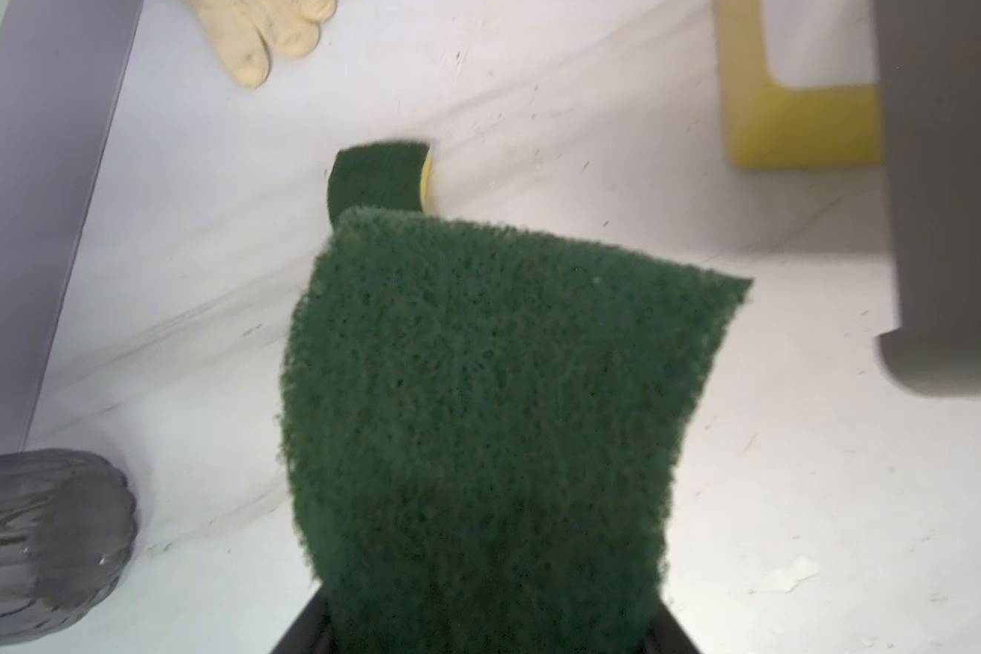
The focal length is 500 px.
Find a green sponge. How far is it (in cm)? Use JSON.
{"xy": [496, 371], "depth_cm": 8.2}
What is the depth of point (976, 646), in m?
0.242
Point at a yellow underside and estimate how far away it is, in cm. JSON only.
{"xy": [784, 126], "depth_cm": 27.6}
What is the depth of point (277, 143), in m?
0.387
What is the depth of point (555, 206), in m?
0.336
